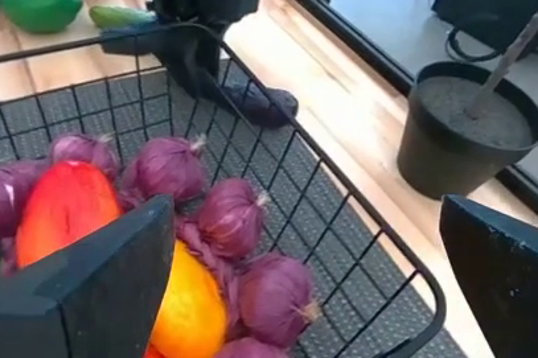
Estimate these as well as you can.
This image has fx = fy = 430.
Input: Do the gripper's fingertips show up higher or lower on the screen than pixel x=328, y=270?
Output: In the image, the gripper's fingertips appear higher than pixel x=328, y=270.
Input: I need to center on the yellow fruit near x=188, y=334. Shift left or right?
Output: To reach the yellow fruit near x=188, y=334, the hand has to go left.
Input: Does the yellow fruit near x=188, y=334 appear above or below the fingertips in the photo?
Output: The yellow fruit near x=188, y=334 appears below the fingertips in the photo.
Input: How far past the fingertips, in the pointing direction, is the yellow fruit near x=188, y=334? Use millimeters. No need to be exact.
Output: The gripper's remaining advance to be level with the yellow fruit near x=188, y=334 is 96 mm.
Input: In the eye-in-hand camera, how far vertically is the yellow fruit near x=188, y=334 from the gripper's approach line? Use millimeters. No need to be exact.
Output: Relative to where the jaws point in the wrist view, the yellow fruit near x=188, y=334 is 139 mm down.
